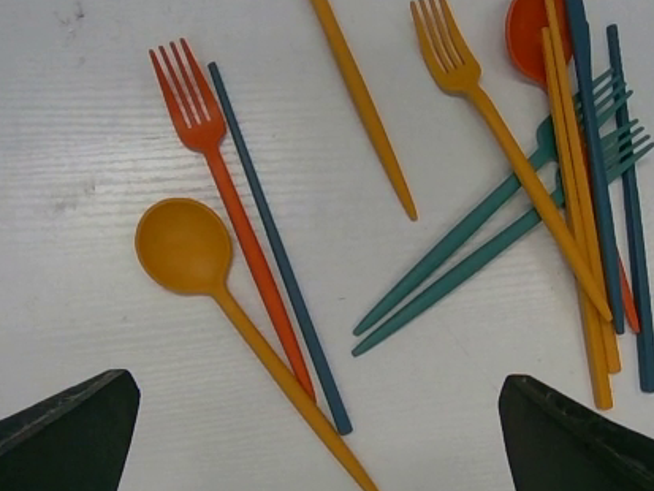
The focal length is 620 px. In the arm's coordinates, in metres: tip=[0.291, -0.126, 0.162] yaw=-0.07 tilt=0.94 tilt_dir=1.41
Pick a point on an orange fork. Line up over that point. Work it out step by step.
Orange fork: at (193, 108)
Spot straight below the gripper: (291, 366)
Gap right in the image ≈ -0.047 m
Gap up in the image ≈ 0.119 m
Image right, in the arm's axes = (cos(yaw), sin(yaw)) = (cos(-0.07), sin(-0.07)) = (0.998, -0.070)
Image up, in the arm's axes = (-sin(yaw), cos(yaw)) = (0.070, 0.998)
Move = gap right · image right + gap up · image up = -0.047 · (0.998, -0.070) + 0.119 · (0.070, 0.998) = (-0.039, 0.122) m
New position = tip + move = (0.291, -0.126) + (-0.039, 0.122) = (0.252, -0.004) m
Distance to move = √((-0.039)² + 0.122²) = 0.128 m
Lined up before moving (within 0.02 m)? 0.128 ≥ 0.02, so no
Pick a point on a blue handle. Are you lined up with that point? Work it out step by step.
Blue handle: at (320, 361)
Spot straight below the gripper: (291, 366)
Gap right in the image ≈ 0.014 m
Gap up in the image ≈ 0.002 m
Image right, in the arm's axes = (cos(yaw), sin(yaw)) = (cos(-0.07), sin(-0.07)) = (0.998, -0.070)
Image up, in the arm's axes = (-sin(yaw), cos(yaw)) = (0.070, 0.998)
Move = gap right · image right + gap up · image up = 0.014 · (0.998, -0.070) + 0.002 · (0.070, 0.998) = (0.014, 0.001) m
New position = tip + move = (0.291, -0.126) + (0.014, 0.001) = (0.305, -0.125) m
Distance to move = √(0.014² + 0.001²) = 0.014 m
Lined up (within 0.02 m)? 0.014 < 0.02, so yes
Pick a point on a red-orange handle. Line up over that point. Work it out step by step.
Red-orange handle: at (260, 270)
Spot straight below the gripper: (291, 366)
Gap right in the image ≈ -0.015 m
Gap up in the image ≈ 0.044 m
Image right, in the arm's axes = (cos(yaw), sin(yaw)) = (cos(-0.07), sin(-0.07)) = (0.998, -0.070)
Image up, in the arm's axes = (-sin(yaw), cos(yaw)) = (0.070, 0.998)
Move = gap right · image right + gap up · image up = -0.015 · (0.998, -0.070) + 0.044 · (0.070, 0.998) = (-0.012, 0.045) m
New position = tip + move = (0.291, -0.126) + (-0.012, 0.045) = (0.279, -0.081) m
Distance to move = √((-0.012)² + 0.045²) = 0.047 m
Lined up before moving (within 0.02 m)? 0.047 ≥ 0.02, so no
